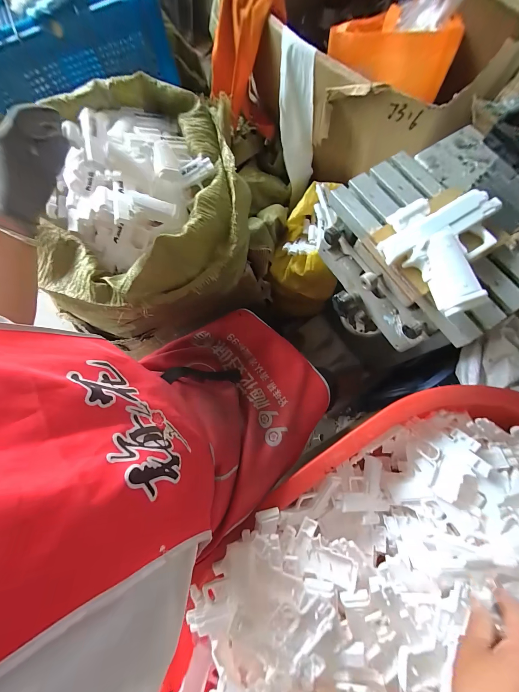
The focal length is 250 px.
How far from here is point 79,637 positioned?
5.45 inches

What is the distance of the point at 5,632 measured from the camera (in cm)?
11.7

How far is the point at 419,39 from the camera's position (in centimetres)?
50.3

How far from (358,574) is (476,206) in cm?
56.1

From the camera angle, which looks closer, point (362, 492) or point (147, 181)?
point (147, 181)

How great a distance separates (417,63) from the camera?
53.2 cm

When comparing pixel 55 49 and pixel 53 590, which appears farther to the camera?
pixel 55 49

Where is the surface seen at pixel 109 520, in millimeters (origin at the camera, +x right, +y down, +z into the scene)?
(-99, 116, 168)

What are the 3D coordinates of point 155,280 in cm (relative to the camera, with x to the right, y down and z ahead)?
(-16.7, -10.6, 40.7)

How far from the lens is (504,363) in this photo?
0.527 meters

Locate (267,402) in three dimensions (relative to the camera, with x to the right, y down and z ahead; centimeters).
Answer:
(1.8, 12.0, 53.4)

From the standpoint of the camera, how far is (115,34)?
64.2 centimetres

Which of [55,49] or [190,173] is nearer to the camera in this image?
[190,173]

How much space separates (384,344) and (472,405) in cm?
45.0

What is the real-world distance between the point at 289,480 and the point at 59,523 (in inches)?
16.25

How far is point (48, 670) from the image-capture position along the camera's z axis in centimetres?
12.4

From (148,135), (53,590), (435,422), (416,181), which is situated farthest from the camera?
(435,422)

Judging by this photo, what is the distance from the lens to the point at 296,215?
753mm

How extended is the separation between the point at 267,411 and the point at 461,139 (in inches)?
22.86

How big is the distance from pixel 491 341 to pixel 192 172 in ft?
2.292

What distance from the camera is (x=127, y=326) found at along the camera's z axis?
589 millimetres

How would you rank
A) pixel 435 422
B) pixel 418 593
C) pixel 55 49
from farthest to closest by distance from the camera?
pixel 55 49, pixel 435 422, pixel 418 593

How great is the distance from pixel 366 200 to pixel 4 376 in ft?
1.312
